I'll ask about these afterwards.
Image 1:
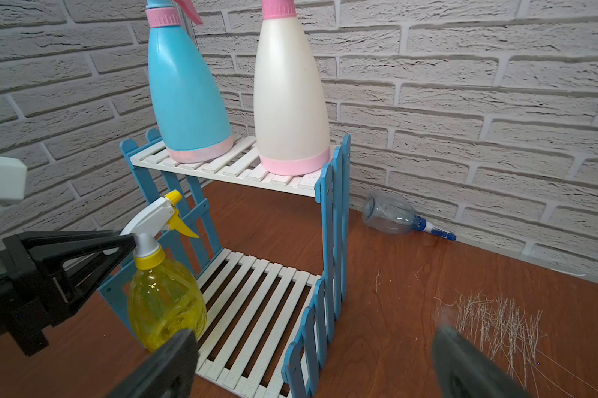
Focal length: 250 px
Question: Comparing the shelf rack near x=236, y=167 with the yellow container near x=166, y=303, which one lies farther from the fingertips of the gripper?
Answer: The yellow container

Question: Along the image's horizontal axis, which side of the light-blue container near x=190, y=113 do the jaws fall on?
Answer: Right

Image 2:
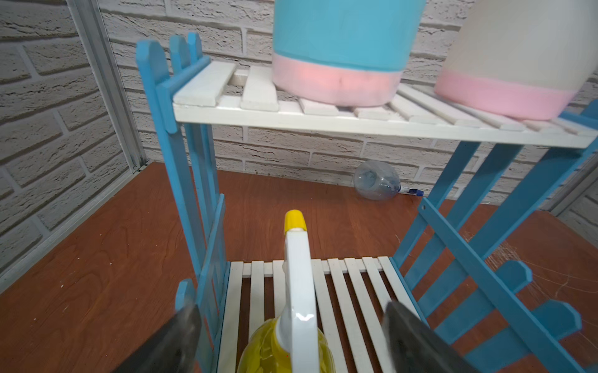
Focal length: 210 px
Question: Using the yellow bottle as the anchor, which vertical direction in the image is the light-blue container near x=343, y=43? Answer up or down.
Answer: Up

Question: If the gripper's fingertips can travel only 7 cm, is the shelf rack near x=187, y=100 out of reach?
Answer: Yes

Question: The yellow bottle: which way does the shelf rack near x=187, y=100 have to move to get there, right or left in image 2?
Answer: Right

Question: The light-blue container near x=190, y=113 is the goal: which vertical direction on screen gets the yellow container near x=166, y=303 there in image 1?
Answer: Up

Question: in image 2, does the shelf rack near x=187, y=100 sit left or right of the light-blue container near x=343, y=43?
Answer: Left

